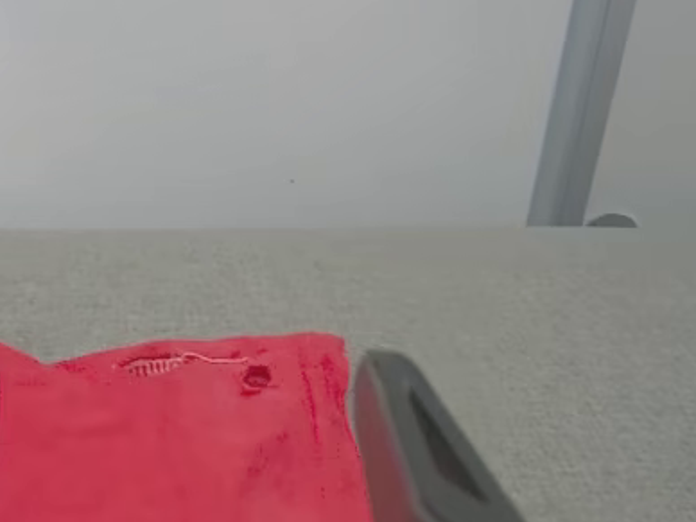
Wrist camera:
true distance the spot at (26, 146) to the spot at (124, 302): 26.3 centimetres
distance from camera to the spot at (124, 302): 37.1 centimetres
the spot at (304, 58) z-depth: 59.0 centimetres
the spot at (29, 124) depth (from camera): 57.5 centimetres
